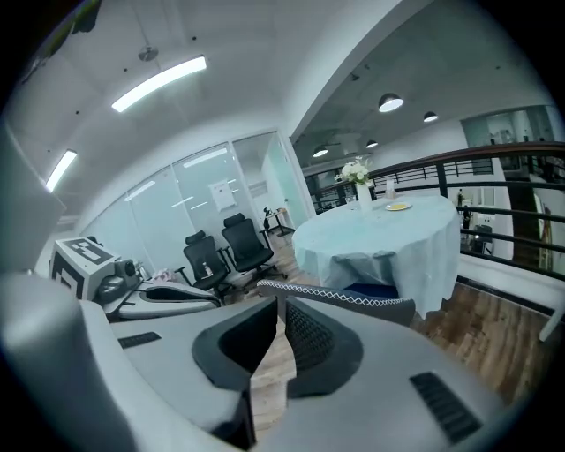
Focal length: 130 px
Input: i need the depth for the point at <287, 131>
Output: About 2245 millimetres.
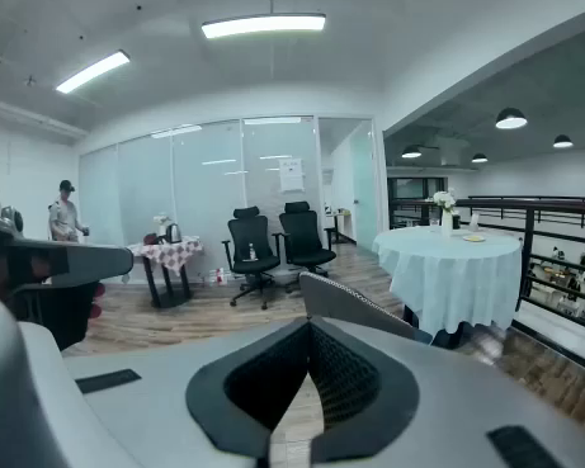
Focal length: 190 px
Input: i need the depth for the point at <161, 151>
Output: About 2509 millimetres.
